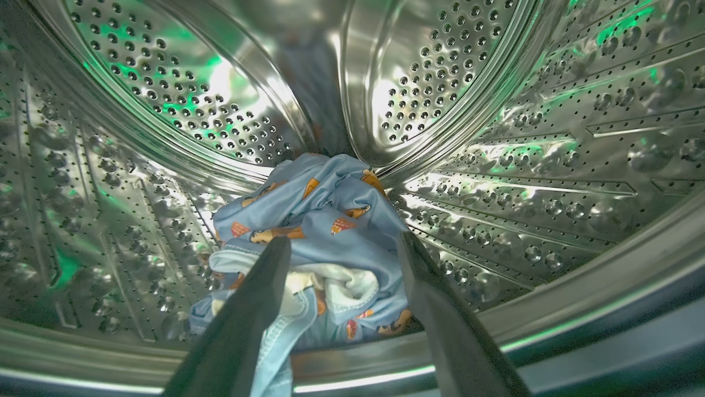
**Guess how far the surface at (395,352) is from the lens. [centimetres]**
In camera coordinates, the surface at (395,352) has a depth of 14.8 cm.

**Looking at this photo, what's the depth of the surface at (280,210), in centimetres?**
The depth at the surface at (280,210) is 24.2 cm.

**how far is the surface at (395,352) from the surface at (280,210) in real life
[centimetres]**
Going straight from the surface at (280,210) to the surface at (395,352) covers 14.8 cm.

